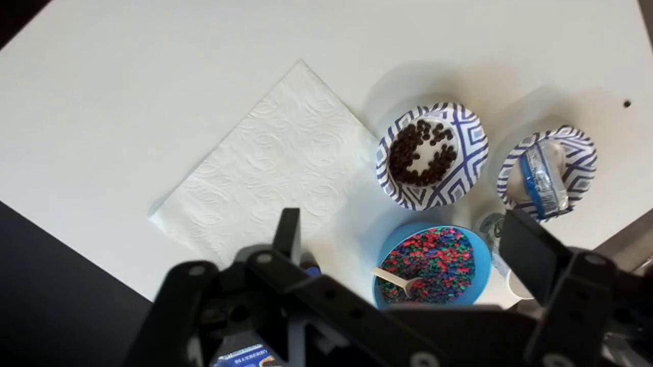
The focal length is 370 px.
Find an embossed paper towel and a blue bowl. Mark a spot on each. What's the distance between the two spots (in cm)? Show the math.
Embossed paper towel: pixel (284, 163), depth ≈ 48.2 cm
Blue bowl: pixel (409, 230), depth ≈ 51.4 cm
Difference across the image ≈ 19.0 cm
Depth difference = 51.4 − 48.2 = 3.2 cm
Distance = √(difference across the image² + depth difference²) = √(19.0² + 3.2²) = 19.3 cm
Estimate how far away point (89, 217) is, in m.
0.47
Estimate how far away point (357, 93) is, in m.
0.46
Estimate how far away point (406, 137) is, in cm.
49.1
